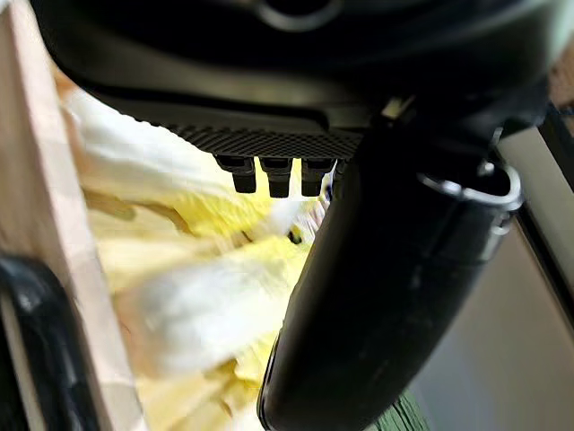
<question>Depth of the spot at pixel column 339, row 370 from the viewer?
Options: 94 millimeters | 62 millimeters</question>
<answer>62 millimeters</answer>
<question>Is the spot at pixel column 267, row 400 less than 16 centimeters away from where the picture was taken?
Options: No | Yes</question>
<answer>Yes</answer>
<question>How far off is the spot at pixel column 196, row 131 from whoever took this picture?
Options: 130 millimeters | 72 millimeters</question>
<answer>72 millimeters</answer>
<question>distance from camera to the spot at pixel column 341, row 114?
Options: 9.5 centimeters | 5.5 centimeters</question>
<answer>5.5 centimeters</answer>
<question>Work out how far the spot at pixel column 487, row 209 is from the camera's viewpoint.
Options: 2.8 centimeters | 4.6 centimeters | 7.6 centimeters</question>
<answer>4.6 centimeters</answer>
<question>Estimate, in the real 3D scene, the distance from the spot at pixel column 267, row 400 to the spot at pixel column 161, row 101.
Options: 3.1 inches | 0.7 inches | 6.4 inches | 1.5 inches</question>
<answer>3.1 inches</answer>
